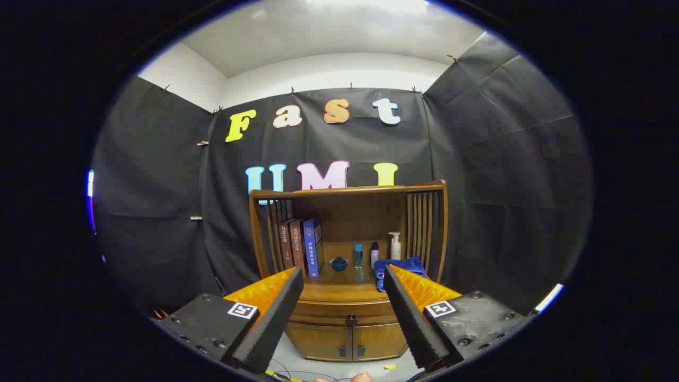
Is the camera closer to the white pump bottle at (394, 245) than to the countertop at (339, 289)?
no
Camera distance of the spot at (426, 128) (centimeters)? A rough figure will do.
110 cm
The blue cloth at (413, 266) and the white pump bottle at (394, 245): distance (centimeters)? A rough figure will do.
15 cm
